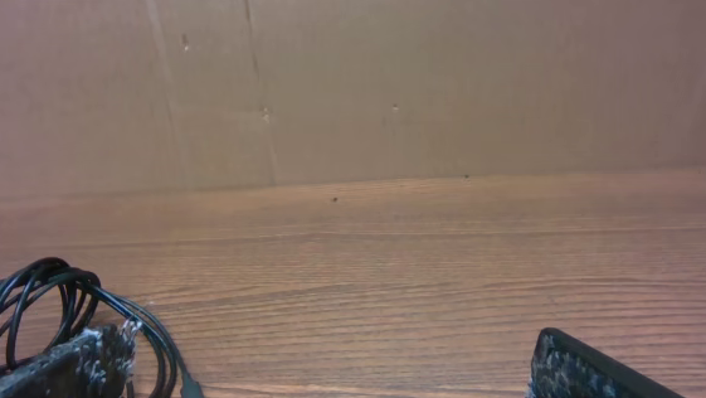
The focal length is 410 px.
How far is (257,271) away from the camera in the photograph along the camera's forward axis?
0.441m

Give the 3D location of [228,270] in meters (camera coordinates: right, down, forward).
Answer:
(-0.138, 0.078, 0.445)

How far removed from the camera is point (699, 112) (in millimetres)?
568

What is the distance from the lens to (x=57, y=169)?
0.661 metres

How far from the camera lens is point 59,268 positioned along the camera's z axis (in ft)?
1.078

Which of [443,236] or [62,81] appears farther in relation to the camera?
[62,81]

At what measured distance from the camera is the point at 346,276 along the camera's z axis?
420 mm

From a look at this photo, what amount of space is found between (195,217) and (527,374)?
456mm

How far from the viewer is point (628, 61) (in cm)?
54.5

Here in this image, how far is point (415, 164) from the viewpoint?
0.621 m

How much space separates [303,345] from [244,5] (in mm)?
443

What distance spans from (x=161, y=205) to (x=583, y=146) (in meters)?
0.630

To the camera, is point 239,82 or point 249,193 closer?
point 239,82

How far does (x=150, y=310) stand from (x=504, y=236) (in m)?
0.383

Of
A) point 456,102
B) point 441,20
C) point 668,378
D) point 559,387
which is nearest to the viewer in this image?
point 559,387

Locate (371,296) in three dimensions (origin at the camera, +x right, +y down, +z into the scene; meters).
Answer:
(0.018, 0.092, 0.389)

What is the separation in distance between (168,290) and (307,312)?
6.26 inches

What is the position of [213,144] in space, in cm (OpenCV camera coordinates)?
(-21.7, -8.5, 62.6)

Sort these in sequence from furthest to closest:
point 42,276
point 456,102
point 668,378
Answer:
point 456,102 → point 42,276 → point 668,378

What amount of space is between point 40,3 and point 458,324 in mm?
682

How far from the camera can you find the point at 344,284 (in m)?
0.410

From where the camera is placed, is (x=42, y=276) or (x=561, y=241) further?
(x=561, y=241)

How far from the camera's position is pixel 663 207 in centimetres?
49.6
